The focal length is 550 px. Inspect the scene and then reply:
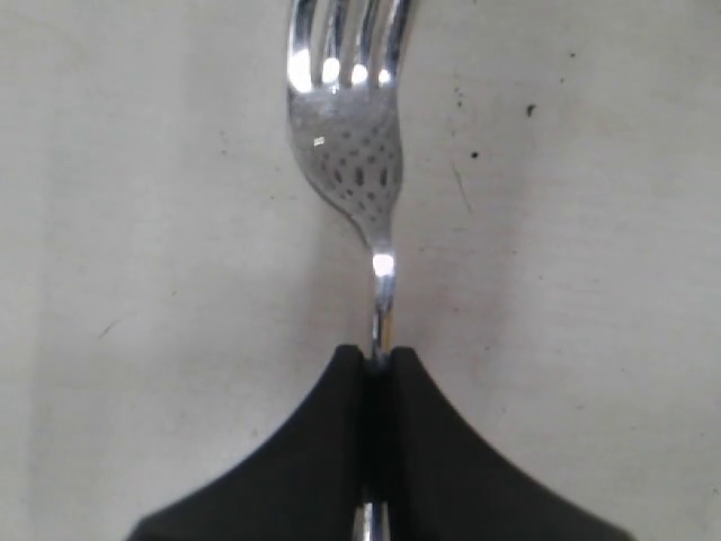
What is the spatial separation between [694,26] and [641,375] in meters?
0.083

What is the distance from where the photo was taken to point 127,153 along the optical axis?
0.414 ft

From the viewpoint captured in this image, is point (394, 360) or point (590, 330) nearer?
point (394, 360)

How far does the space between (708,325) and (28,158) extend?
164mm

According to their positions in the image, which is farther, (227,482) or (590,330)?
(590,330)

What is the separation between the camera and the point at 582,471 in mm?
141

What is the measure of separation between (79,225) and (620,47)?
0.130 metres

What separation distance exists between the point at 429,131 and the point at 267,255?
0.048 m

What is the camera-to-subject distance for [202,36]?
124mm

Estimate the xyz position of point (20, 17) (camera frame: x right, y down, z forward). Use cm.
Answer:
(-7.4, -5.0, 12.2)

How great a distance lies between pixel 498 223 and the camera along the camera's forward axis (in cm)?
13.2

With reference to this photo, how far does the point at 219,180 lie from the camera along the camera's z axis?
0.419 feet

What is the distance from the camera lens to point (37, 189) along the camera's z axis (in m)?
0.127

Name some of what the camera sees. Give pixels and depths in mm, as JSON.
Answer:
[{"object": "steel fork", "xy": [349, 157], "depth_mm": 124}]

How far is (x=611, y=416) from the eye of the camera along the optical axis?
0.456ft

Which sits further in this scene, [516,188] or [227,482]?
[516,188]

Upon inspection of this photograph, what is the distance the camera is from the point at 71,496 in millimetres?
137

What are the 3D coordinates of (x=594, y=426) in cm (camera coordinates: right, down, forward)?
(5.8, 4.4, 13.9)
